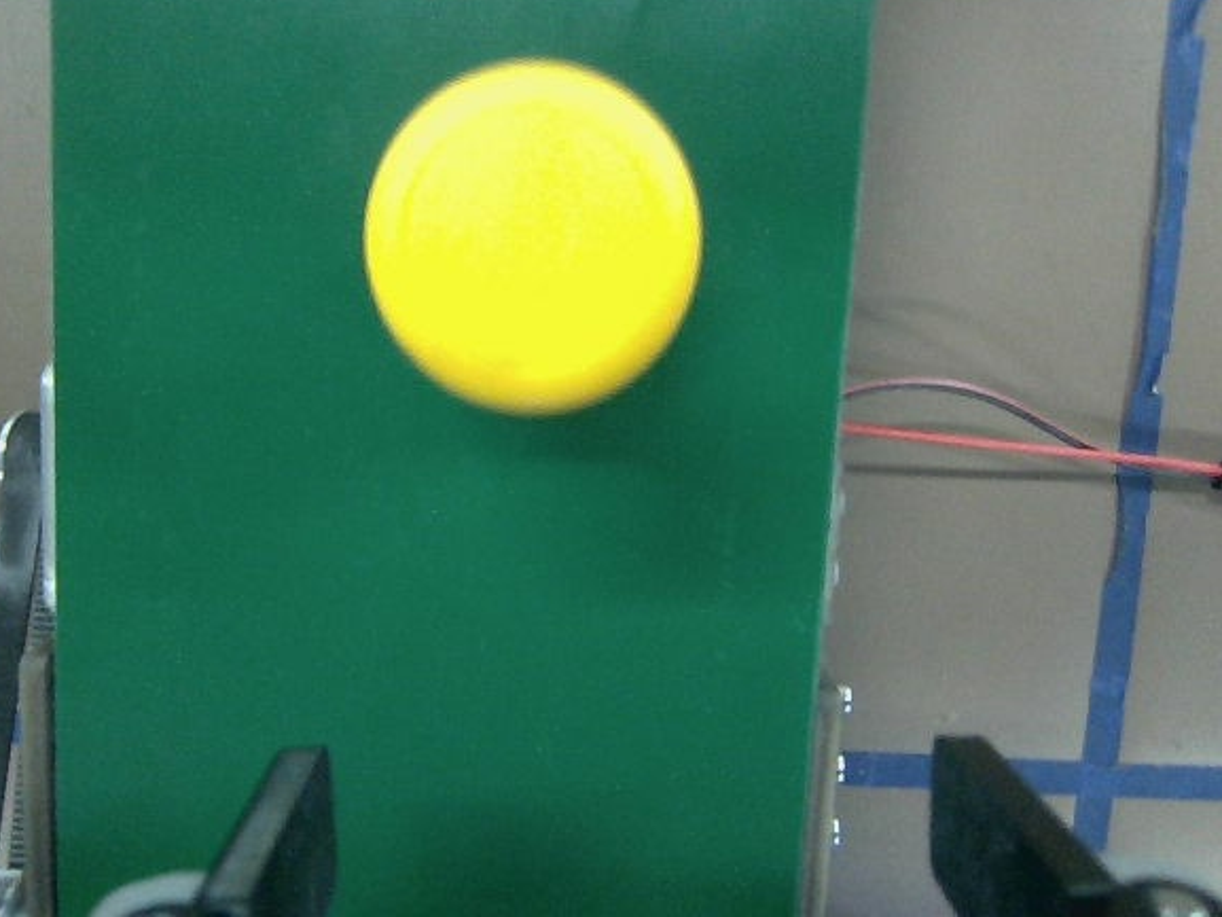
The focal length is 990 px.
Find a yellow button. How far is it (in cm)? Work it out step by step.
Pixel: (532, 212)
Edges: (365, 237), (699, 237)
Span in pixels = 699 - 365 = 334 px
True span ≈ 5.0 cm
Distance from the camera = focal length * true span / span in pixels = 990 * 5.0 / 334 = 14.8 cm
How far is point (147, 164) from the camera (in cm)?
18.3
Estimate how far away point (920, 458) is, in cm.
26.0
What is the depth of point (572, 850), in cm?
19.8
